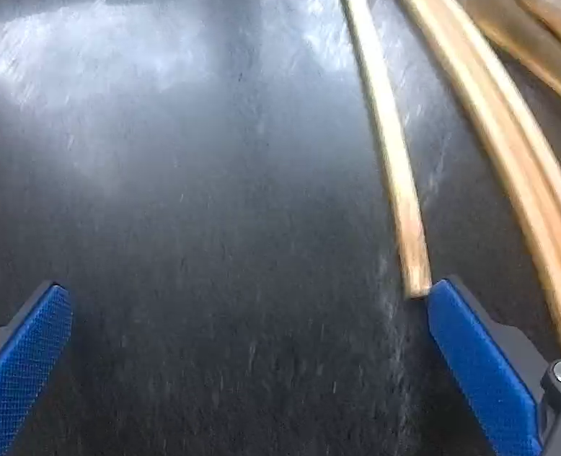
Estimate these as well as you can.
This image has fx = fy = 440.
Point to the dark counter.
Answer:
x=136, y=137
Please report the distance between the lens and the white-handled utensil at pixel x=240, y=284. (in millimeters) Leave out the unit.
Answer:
Not in the image.
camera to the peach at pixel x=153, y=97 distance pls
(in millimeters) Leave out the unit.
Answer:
Not in the image.
